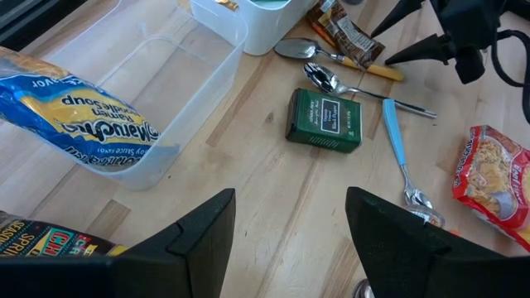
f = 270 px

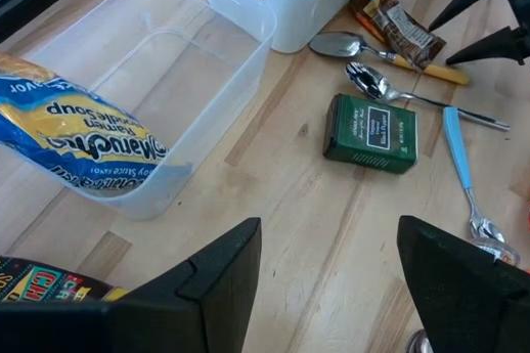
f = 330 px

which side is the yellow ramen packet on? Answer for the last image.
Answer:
Left
